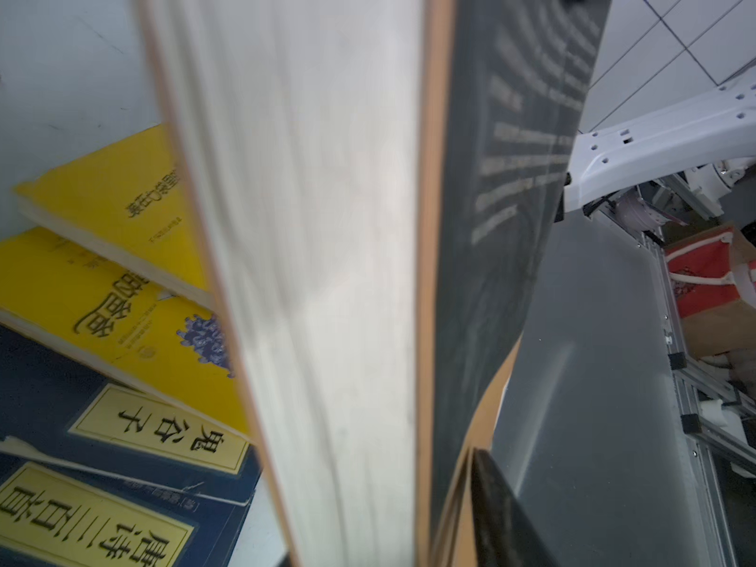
[INFO] the yellow book located at <34, 282> horizontal offset from tool tip: Left 22 centimetres.
[INFO] tool tip to the yellow book located at <34, 282> along axis: 11 centimetres.
